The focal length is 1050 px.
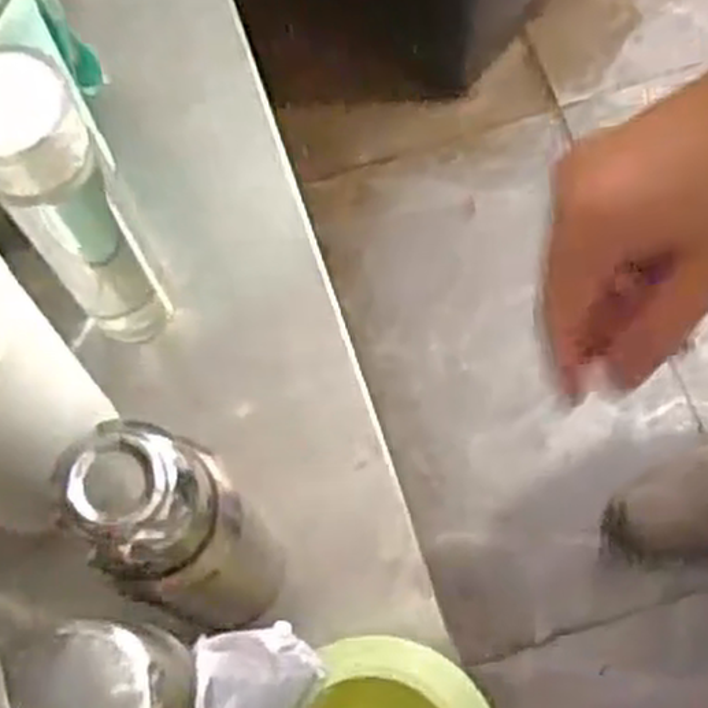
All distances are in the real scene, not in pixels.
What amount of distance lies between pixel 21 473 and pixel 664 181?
0.32 meters

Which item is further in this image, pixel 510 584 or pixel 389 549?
pixel 510 584

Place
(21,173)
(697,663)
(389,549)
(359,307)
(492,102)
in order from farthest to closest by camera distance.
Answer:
(492,102) → (359,307) → (697,663) → (389,549) → (21,173)

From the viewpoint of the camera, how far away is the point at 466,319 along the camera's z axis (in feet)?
3.92

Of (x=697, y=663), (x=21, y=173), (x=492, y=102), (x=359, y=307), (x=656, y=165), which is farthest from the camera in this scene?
(x=492, y=102)

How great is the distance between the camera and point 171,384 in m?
0.67

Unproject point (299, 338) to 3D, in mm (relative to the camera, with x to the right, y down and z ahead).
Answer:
(-36, -9, 690)

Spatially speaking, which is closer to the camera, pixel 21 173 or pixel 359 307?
pixel 21 173

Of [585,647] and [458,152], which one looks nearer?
[585,647]

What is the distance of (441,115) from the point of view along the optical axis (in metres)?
1.31

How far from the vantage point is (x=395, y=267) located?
1211mm

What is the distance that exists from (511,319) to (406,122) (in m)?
0.29

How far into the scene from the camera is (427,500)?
42.85 inches

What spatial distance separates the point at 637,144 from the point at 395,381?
0.76 metres

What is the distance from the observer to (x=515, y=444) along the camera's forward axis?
1.12 meters

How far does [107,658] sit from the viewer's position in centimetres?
36.5

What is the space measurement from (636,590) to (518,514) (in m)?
0.15

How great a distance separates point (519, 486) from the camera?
3.624 feet

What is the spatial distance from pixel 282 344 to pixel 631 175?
33.4cm

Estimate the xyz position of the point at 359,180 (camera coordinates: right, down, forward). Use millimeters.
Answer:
(6, -203, 1248)

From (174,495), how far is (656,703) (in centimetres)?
81.8

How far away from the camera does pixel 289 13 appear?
1.23 metres

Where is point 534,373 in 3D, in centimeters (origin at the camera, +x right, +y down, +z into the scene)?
(20.0, 2.2, 116.6)
